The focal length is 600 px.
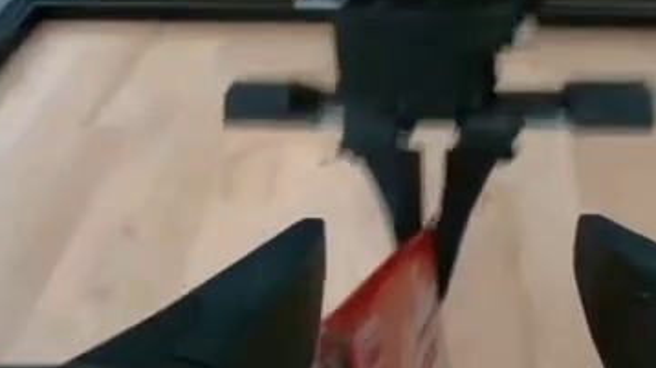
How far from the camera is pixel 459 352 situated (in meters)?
0.36

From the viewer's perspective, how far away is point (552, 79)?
0.51 metres

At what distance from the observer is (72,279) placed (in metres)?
0.44

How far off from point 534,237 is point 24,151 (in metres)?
0.42

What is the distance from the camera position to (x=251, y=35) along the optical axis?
0.60m

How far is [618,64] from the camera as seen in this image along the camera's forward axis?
20.25 inches

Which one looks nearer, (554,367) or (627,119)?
(627,119)

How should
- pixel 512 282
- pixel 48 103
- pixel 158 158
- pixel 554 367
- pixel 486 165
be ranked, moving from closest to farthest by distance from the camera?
pixel 486 165 → pixel 554 367 → pixel 512 282 → pixel 158 158 → pixel 48 103

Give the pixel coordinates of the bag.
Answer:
[385, 359]

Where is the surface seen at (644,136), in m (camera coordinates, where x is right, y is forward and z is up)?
(0.259, 0.457, 0.039)

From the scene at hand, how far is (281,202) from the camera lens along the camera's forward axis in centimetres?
45.8

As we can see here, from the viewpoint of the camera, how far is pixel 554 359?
35.4 cm

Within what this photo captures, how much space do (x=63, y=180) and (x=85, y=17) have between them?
0.23m

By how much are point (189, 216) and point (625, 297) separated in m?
0.40

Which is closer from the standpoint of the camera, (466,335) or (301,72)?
(466,335)

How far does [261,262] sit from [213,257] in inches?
13.98

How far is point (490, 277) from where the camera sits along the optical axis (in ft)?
1.30

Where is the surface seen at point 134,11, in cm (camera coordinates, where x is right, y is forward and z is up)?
(-19.9, 63.4, 18.0)
